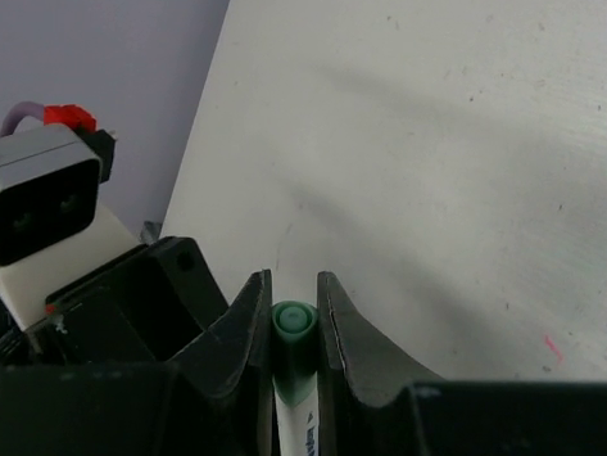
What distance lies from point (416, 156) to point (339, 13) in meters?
0.155

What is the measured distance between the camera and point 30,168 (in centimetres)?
16.6

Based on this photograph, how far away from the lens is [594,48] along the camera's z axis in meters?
0.226

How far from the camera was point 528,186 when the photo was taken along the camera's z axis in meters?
0.246

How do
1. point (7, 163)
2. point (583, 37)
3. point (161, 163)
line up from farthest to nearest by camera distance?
point (161, 163) > point (583, 37) > point (7, 163)

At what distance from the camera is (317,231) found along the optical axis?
38.1 cm

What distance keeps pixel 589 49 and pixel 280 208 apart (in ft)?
0.853

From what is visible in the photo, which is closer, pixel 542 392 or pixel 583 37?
pixel 542 392

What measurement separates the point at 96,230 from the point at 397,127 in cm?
19.8

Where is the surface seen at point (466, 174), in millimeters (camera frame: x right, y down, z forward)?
(90, -30, 277)

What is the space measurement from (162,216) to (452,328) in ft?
1.629

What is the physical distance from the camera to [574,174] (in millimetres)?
229

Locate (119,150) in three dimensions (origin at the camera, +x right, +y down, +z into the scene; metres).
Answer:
(-0.227, -0.095, 0.616)

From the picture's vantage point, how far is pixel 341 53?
38.2 centimetres

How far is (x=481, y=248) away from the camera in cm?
26.4

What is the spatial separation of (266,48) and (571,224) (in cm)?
34.5

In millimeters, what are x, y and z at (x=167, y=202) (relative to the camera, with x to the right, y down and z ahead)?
(-183, -35, 678)

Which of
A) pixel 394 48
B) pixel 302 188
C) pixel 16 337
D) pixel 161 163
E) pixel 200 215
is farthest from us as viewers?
pixel 161 163

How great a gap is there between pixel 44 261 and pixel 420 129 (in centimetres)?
21.9

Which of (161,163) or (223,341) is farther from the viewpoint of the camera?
(161,163)

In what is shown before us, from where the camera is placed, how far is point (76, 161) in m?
0.175

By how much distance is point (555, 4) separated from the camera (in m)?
0.244

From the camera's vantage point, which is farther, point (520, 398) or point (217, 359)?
point (217, 359)
